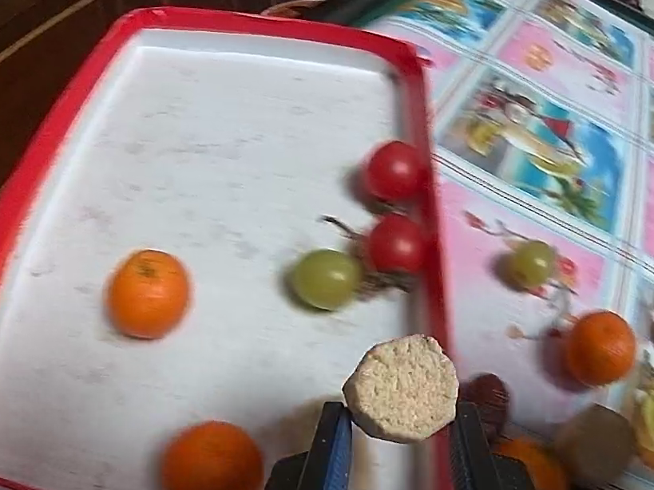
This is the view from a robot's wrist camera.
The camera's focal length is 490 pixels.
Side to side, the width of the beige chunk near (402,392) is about 27 mm.
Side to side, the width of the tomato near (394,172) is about 29 mm.
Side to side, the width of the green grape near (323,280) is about 27 mm.
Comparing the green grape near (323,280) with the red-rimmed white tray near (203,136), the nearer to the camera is the green grape.
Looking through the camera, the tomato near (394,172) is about 231 mm away.
